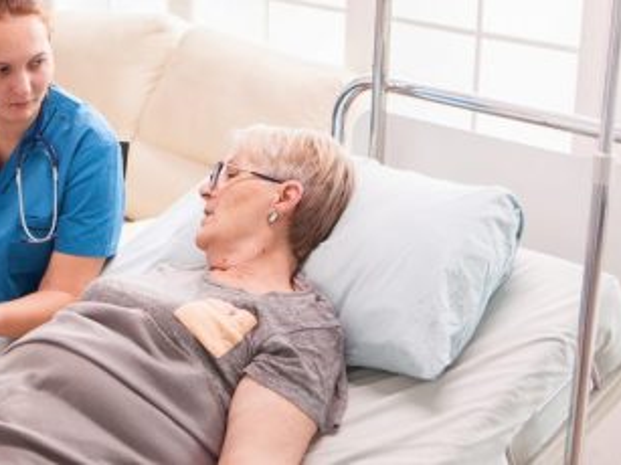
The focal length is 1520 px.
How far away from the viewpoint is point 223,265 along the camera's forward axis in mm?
2192

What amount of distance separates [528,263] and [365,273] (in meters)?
0.25

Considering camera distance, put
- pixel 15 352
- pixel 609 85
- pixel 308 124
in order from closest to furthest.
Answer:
pixel 609 85
pixel 15 352
pixel 308 124

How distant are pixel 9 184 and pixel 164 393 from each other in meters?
0.59

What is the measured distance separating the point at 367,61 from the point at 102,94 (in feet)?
2.40

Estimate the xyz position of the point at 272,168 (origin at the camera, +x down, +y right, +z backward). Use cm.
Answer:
(-9, -6, -217)

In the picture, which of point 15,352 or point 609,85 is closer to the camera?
point 609,85

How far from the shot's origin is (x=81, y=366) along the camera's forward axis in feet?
6.35

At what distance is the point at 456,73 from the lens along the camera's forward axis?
339 centimetres

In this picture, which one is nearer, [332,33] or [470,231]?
[470,231]

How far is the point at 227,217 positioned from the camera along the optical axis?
218cm

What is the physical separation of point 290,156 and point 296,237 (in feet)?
0.40

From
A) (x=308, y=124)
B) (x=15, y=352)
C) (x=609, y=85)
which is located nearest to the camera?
(x=609, y=85)

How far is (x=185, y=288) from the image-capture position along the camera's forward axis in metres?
2.16

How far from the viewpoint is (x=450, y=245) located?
6.91ft

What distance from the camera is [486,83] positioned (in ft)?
10.9

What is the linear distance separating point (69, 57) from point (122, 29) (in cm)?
17

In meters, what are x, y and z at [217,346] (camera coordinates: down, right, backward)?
(0.15, -0.12, -2.00)

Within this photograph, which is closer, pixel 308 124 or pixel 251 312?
pixel 251 312

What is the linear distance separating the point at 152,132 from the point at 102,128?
1.37 metres

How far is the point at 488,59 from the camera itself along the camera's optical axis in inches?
130

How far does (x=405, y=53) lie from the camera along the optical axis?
3.51m

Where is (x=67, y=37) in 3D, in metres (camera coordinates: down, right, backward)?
(-0.52, -0.64, -3.99)
